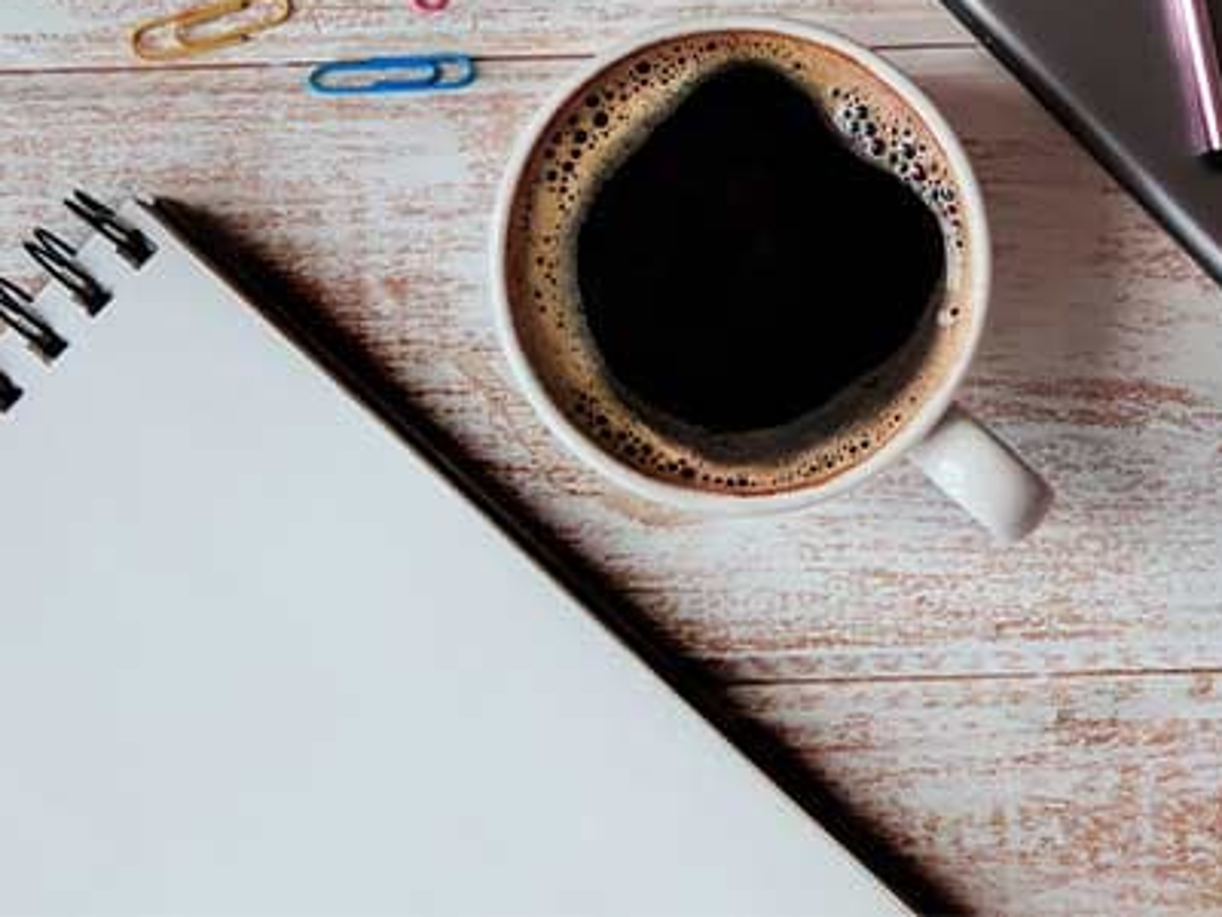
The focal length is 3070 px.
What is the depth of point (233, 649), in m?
0.605
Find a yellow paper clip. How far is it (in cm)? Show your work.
Position in the image: (212, 13)
Endpoints: (132, 50), (291, 1)
Span in the image = sqrt((291 - 132)**2 + (50 - 1)**2) = 166 px
Actual span ~ 3.3 cm
Distance = focal length * actual span / span in the image = 3070 * 3.3 / 166 = 61.0 cm
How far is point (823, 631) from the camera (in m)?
0.609
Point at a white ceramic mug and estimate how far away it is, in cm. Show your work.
Position in the image: (936, 411)
Endpoints: (526, 136), (1046, 502)
Span in the image = sqrt((1046 - 526)**2 + (502 - 136)**2) = 636 px
Actual span ~ 11.6 cm
Distance = focal length * actual span / span in the image = 3070 * 11.6 / 636 = 56.0 cm
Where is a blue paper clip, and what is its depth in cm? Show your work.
Position in the image: (413, 81)
Endpoints: (310, 81), (478, 71)
Span in the image = sqrt((478 - 310)**2 + (81 - 71)**2) = 168 px
Actual span ~ 3.3 cm
Distance = focal length * actual span / span in the image = 3070 * 3.3 / 168 = 60.3 cm
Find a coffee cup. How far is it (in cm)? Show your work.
Position in the image: (750, 276)
Endpoints: (542, 111), (1043, 515)
Span in the image = sqrt((1043 - 542)**2 + (515 - 111)**2) = 644 px
Actual span ~ 12.1 cm
Distance = focal length * actual span / span in the image = 3070 * 12.1 / 644 = 57.7 cm
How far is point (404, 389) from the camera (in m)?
0.611
